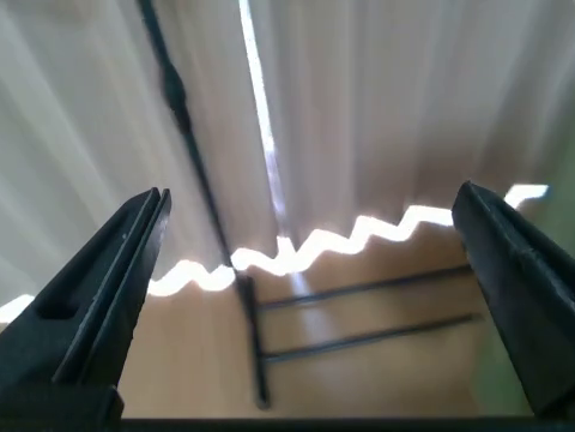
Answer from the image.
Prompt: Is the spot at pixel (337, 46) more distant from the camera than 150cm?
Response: No

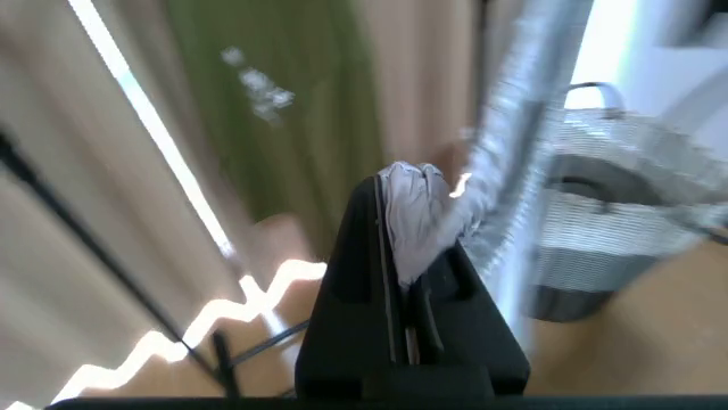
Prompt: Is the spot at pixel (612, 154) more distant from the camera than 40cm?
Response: Yes

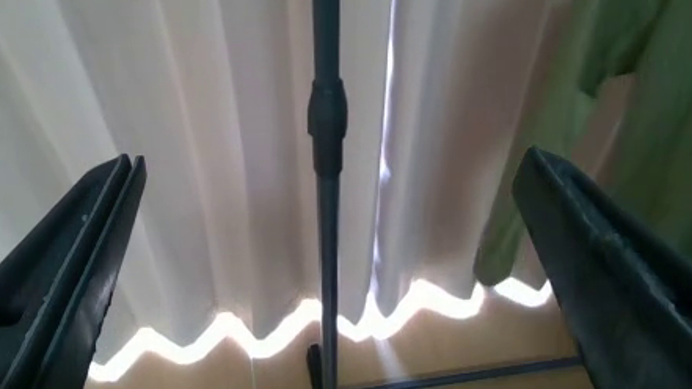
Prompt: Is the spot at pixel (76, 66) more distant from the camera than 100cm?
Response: No

